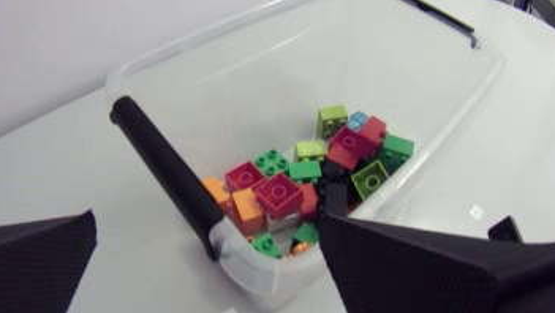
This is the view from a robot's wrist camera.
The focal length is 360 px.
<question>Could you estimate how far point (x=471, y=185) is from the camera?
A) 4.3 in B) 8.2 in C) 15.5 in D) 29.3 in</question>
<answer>C</answer>
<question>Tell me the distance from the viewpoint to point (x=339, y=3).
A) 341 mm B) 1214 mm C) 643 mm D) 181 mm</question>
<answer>A</answer>
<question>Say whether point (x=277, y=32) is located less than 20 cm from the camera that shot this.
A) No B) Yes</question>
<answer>A</answer>
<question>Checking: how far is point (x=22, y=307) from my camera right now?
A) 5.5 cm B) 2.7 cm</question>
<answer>A</answer>
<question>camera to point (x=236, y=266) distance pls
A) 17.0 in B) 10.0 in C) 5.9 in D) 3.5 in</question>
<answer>C</answer>
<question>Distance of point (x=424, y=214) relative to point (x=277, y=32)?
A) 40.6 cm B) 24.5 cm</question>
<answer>B</answer>
